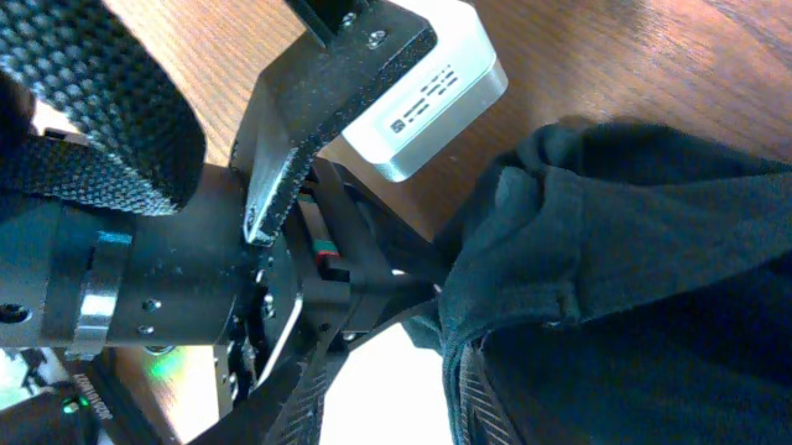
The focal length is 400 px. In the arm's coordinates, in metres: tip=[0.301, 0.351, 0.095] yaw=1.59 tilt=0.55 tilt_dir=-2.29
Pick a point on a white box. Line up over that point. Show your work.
White box: at (426, 92)
Spot straight below the gripper: (485, 280)
Offset right in the image ~ 0.004 m
Offset up in the image ~ 0.066 m
Image right, in the arm's axes = (cos(yaw), sin(yaw)) = (cos(1.59), sin(1.59)) = (-0.019, 1.000)
Image up, in the arm's axes = (-sin(yaw), cos(yaw)) = (-1.000, -0.019)
Move = offset right * image right + offset up * image up = 0.004 * (-0.019, 1.000) + 0.066 * (-1.000, -0.019) = (-0.066, 0.003) m
New position = tip + move = (0.301, 0.351) + (-0.066, 0.003) = (0.235, 0.354) m
Length of the move = sqrt((-0.066)**2 + 0.003**2) = 0.066 m
Lined up to begin with (within 0.02 m)? 0.066 >= 0.02, so no
